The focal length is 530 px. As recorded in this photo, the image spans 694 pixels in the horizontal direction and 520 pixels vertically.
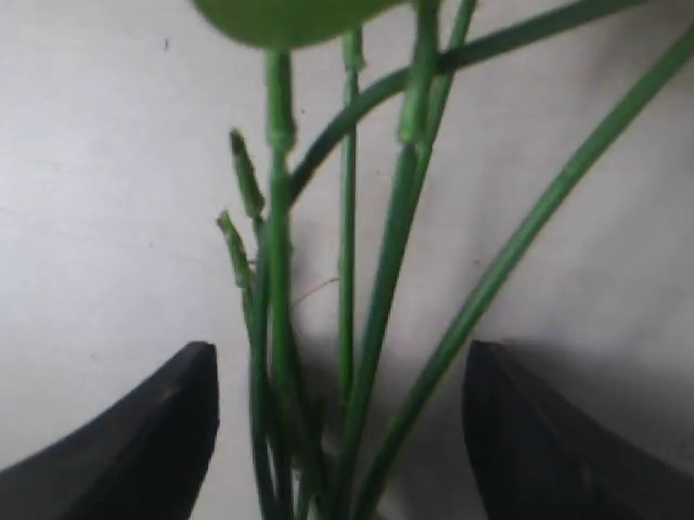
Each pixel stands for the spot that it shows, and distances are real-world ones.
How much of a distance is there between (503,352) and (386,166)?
0.049 meters

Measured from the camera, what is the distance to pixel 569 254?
12.0 centimetres

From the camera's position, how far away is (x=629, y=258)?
118mm

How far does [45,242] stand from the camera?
143mm

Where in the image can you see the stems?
(371, 324)

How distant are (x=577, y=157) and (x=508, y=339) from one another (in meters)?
0.043

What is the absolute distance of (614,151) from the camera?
118 mm

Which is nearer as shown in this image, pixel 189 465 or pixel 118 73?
pixel 189 465

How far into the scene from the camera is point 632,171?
11.8 centimetres

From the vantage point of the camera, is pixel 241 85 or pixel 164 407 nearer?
pixel 164 407

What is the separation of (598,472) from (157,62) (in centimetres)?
12.8

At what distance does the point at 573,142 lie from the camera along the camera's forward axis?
11.9cm

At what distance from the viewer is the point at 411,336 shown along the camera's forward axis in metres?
0.126

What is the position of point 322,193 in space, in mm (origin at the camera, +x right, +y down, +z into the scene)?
(-6, -10, 128)

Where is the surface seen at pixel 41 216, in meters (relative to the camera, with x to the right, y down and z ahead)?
(-0.080, -0.005, 0.143)

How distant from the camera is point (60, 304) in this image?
0.142 m

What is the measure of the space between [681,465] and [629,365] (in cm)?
2.4
